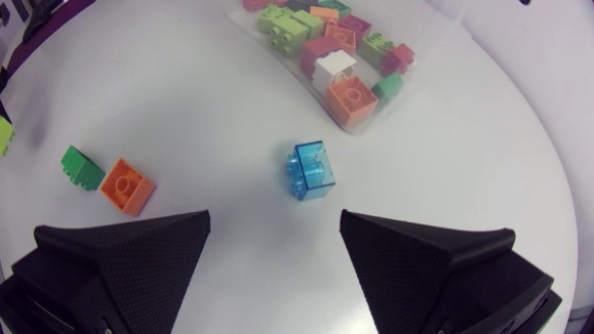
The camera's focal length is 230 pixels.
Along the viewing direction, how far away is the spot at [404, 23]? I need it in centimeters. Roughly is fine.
8 centimeters
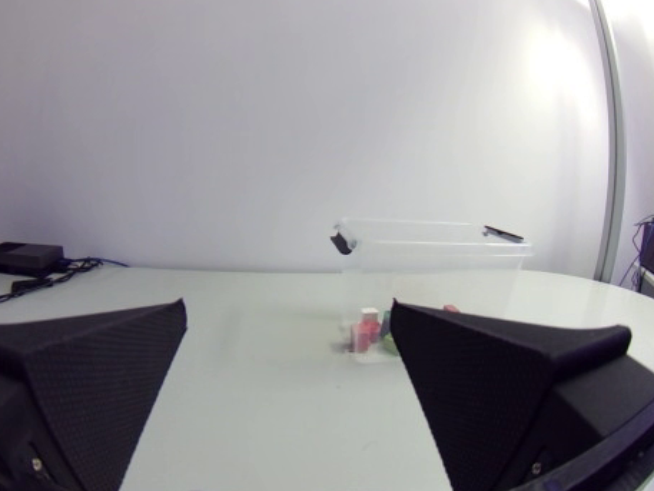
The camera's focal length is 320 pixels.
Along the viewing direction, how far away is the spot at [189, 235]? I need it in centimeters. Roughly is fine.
75 centimeters
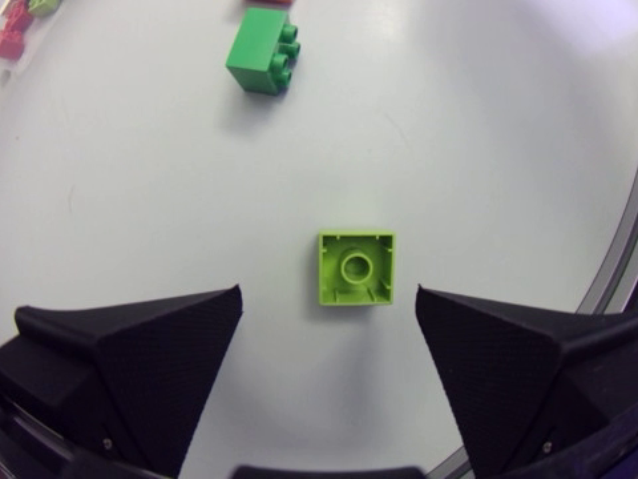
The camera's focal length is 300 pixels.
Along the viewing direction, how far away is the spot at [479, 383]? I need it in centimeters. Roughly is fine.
6 centimeters
